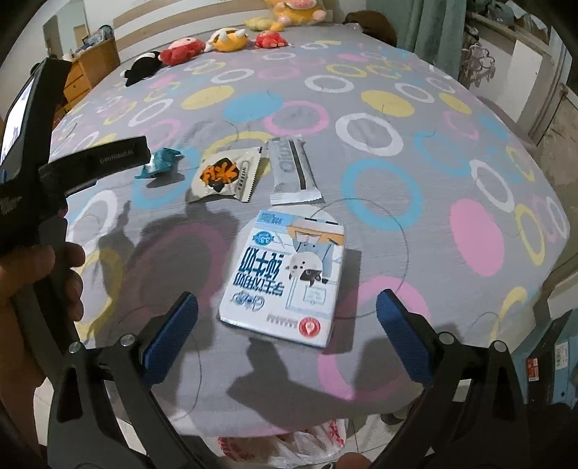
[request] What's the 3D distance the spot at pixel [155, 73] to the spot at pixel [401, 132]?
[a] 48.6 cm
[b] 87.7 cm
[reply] [b]
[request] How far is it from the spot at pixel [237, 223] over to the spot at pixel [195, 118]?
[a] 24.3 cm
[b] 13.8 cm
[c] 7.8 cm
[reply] [a]
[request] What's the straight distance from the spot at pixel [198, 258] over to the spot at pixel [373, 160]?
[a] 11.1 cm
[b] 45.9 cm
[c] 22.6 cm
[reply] [c]
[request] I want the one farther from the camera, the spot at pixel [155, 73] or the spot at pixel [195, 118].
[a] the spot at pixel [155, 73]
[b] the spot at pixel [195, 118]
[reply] [a]
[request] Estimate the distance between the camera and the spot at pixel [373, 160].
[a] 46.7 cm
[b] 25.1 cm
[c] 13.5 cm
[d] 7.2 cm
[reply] [b]
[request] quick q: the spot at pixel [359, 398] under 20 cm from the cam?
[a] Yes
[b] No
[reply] [a]
